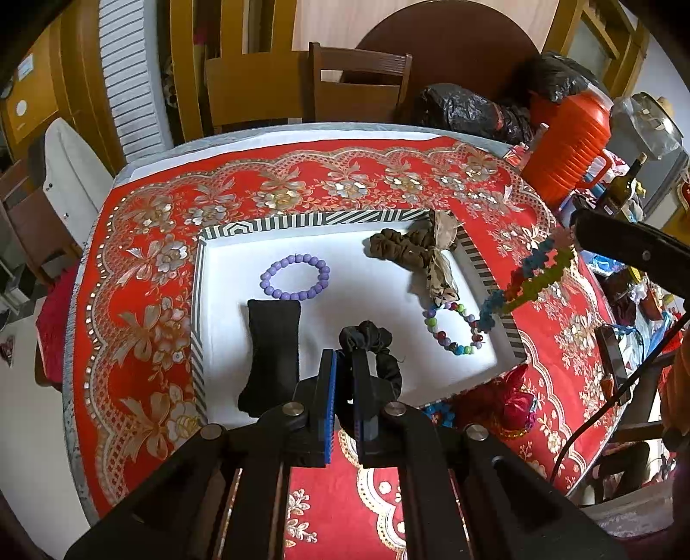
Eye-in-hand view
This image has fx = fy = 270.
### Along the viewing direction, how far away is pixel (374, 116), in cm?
84.3 centimetres

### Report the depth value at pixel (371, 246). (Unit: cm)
31.5 centimetres

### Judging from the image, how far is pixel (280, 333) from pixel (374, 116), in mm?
942 millimetres

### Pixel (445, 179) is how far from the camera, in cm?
45.6 centimetres

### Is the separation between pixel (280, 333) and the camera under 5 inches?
no

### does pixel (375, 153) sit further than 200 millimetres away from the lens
yes

